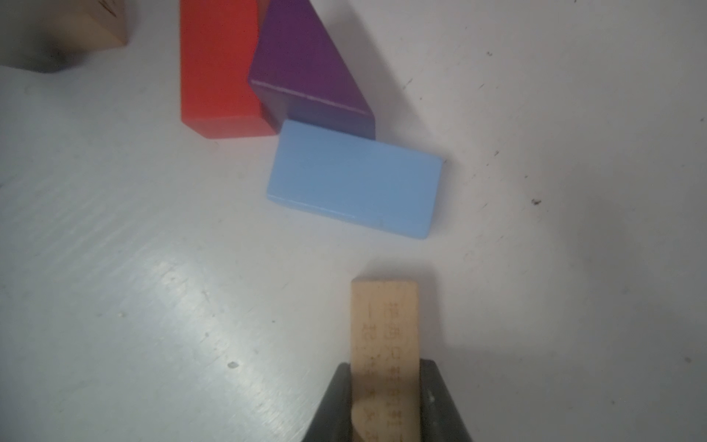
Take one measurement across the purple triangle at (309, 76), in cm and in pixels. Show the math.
Real size ≈ 2.9 cm
Edge pixels: (262, 103), (342, 58)
Size in the image = sqrt((342 - 262)^2 + (103 - 58)^2) = 92 px
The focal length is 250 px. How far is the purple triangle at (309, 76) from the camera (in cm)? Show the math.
Distance from the camera = focal length * real size / size in the image = 250 * 2.9 / 92 = 7.9 cm
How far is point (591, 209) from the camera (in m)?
0.103
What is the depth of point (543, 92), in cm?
10.7
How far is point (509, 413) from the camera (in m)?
0.095
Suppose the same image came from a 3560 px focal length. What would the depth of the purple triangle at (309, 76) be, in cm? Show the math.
Distance from the camera = focal length * real size / size in the image = 3560 * 2.9 / 92 = 112.2 cm
